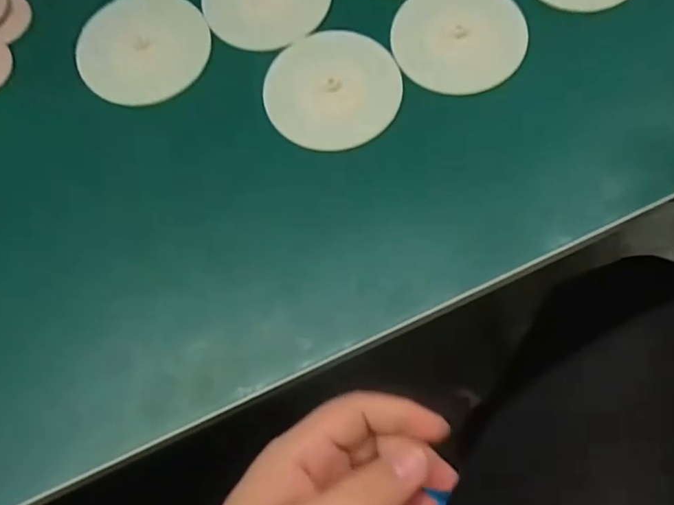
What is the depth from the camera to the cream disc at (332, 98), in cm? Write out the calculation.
Edge pixels: (262, 91), (403, 91)
Real size across the view ≈ 9.0 cm
Size in pixels = 403 - 262 = 141 px
Focal length ≈ 540 px
Distance from the camera = focal length · real size / size in pixels = 540 · 9.0 / 141 = 34.5 cm
